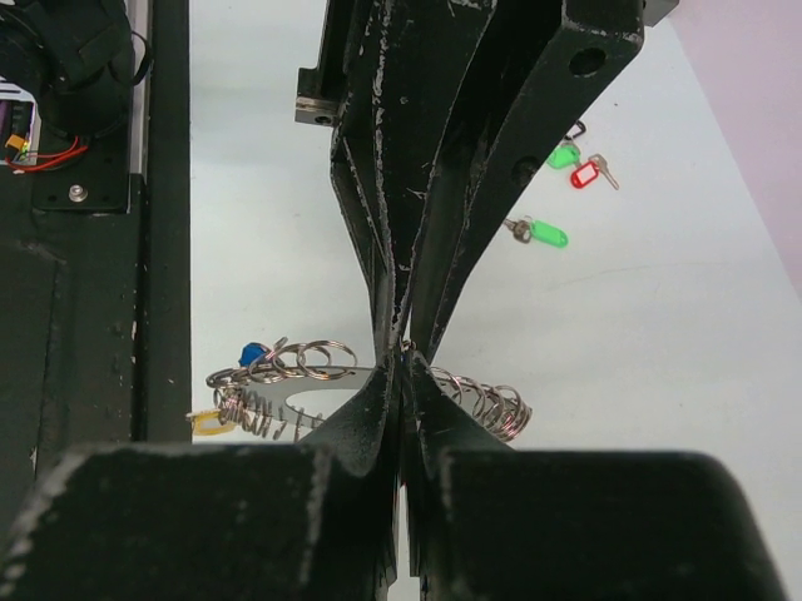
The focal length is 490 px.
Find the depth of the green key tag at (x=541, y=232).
0.535 metres

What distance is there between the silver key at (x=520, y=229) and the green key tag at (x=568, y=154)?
0.136 metres

